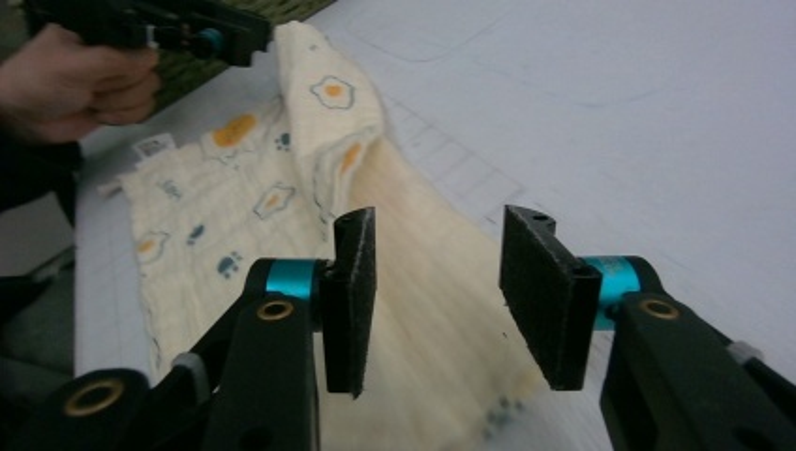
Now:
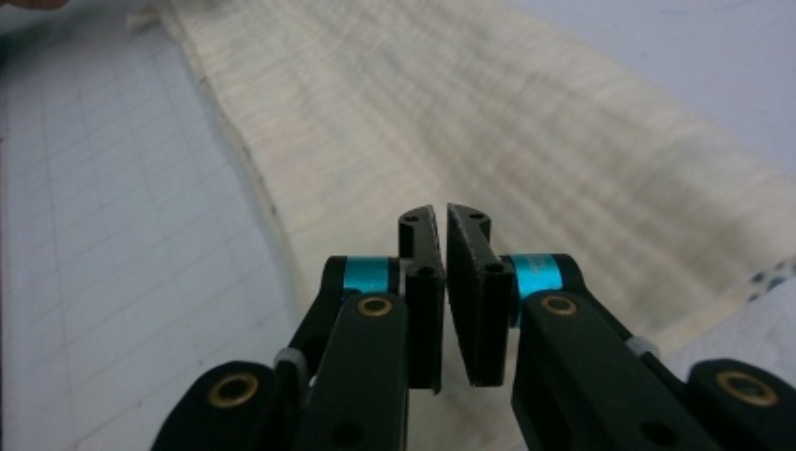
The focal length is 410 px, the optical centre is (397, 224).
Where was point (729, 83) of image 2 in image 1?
[638, 160]
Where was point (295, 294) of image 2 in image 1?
hidden
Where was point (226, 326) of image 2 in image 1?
hidden
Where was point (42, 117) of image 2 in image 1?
[108, 228]
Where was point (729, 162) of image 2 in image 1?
[640, 223]
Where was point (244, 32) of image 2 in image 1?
[264, 148]
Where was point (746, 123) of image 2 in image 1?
[652, 190]
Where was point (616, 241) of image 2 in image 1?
hidden
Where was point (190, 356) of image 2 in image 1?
hidden
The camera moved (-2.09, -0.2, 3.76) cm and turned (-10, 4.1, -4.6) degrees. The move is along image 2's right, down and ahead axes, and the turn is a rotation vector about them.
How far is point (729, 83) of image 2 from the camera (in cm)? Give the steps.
Same point in image 1: (638, 160)
Lens distortion: small
With the camera's turn undone = (638, 160) rotated by (10, -4.1, 4.6) degrees = (616, 107)
Shift in x = 616 - 729 = -113 px
Pixels from centre = 616 - 397 = 219 px
Depth = (focal length * move right - pixels from centre * move ahead) / shift = (410 * (-2.09) - 219 * 3.76) / (-113) = (-856.9 - 823.44) / (-113) = -1680.34 / (-113) = 14.9 cm
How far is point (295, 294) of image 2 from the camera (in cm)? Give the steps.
Same point in image 1: hidden, so can't triangulate
Estimated depth: about 14.4 cm
